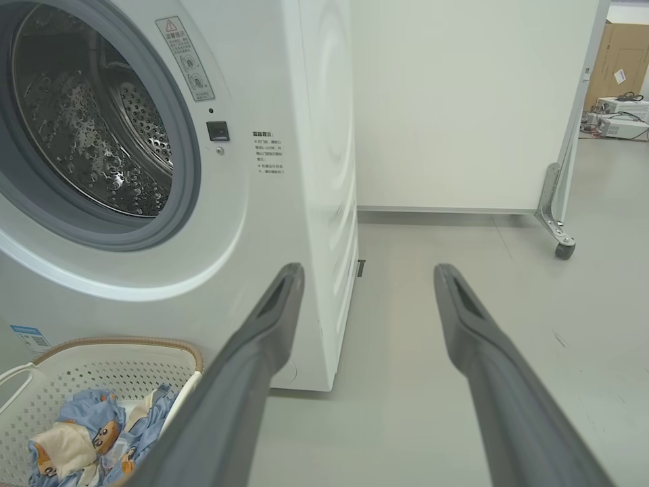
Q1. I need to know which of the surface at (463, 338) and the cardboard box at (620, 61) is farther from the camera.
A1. cardboard box at (620, 61)

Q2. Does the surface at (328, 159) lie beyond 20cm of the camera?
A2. yes

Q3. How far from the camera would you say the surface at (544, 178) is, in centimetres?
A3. 94.6

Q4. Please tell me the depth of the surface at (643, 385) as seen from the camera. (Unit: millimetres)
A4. 517

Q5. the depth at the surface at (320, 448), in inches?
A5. 19.8

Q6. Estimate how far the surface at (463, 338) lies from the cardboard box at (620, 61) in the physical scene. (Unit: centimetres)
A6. 346.2

